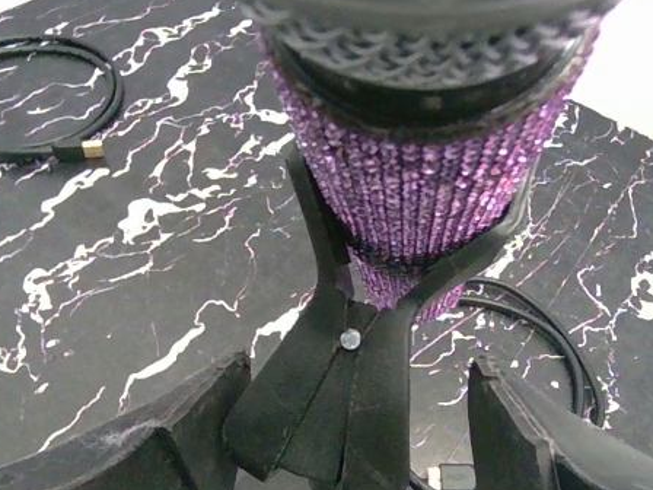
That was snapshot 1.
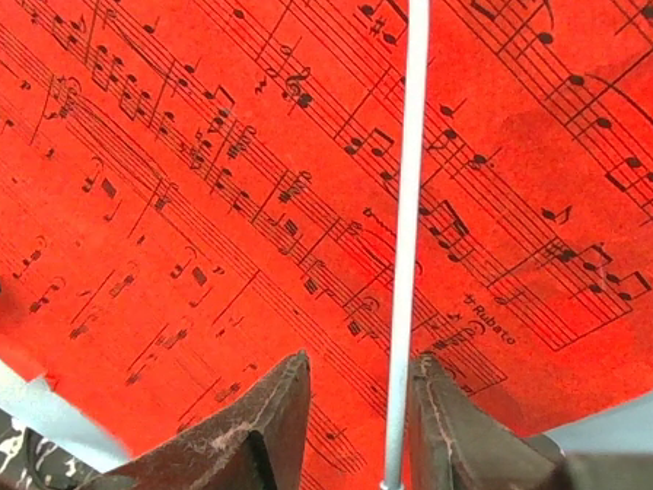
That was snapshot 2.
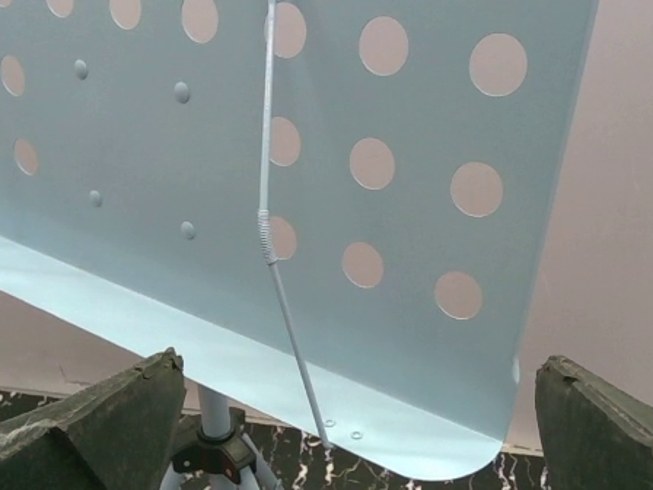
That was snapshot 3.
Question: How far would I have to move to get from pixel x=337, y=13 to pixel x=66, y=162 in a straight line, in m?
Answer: 0.184 meters

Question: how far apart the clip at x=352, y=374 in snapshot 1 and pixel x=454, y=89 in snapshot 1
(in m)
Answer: 0.071 meters

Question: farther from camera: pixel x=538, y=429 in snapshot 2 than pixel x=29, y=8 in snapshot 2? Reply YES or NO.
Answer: NO

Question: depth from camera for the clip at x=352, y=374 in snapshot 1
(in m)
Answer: 0.120 meters

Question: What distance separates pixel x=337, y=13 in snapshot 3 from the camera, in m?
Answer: 0.232 meters

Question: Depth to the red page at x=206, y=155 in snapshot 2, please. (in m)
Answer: 0.143 meters

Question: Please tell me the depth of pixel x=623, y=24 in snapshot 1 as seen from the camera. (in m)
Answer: 0.534 meters

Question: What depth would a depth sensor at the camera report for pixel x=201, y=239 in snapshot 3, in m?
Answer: 0.308 meters

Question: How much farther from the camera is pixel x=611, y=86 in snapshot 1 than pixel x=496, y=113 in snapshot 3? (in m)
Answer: 0.354 meters

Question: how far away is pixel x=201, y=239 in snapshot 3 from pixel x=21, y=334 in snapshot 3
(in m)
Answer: 0.713 meters

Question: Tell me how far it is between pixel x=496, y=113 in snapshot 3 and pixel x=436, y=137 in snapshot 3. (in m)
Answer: 0.024 meters

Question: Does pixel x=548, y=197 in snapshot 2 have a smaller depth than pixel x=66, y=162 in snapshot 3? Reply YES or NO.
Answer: YES

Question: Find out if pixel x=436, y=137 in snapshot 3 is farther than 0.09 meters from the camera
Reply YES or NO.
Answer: YES

